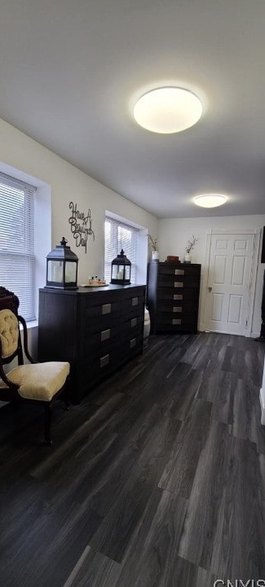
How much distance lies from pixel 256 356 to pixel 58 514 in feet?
11.6

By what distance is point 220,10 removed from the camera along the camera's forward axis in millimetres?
1107

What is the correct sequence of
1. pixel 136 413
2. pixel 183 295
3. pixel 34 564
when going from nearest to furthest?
1. pixel 34 564
2. pixel 136 413
3. pixel 183 295

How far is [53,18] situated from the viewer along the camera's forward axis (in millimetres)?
1171

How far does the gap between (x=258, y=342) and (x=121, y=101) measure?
449 cm

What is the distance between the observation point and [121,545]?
1.18 metres

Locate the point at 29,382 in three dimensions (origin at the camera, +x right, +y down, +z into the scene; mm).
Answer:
(-725, 626, 1810)

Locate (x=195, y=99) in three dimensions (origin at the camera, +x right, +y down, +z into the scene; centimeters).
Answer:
(38, -118, 156)

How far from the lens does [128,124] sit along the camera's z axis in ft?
6.55

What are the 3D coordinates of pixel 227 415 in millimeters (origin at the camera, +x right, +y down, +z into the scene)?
(852, 1092, 2314)

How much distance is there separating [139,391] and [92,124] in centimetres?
247

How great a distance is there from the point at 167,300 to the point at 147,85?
3.79m

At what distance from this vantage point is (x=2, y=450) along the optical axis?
1.72 meters

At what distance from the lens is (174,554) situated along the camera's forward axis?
1.16 meters

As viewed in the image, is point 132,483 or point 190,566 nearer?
point 190,566

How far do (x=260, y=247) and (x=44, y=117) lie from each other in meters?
4.44

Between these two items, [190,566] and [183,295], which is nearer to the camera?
[190,566]

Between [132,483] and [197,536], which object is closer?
[197,536]

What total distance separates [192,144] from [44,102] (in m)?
1.26

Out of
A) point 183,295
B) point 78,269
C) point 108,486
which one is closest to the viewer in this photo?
point 108,486

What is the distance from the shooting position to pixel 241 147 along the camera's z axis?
2.34 metres

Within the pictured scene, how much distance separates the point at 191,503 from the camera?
4.65 feet

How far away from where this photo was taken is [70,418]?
2144mm
